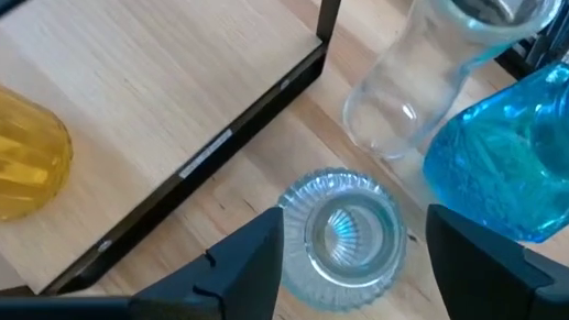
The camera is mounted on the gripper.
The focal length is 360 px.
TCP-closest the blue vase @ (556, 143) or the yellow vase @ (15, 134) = blue vase
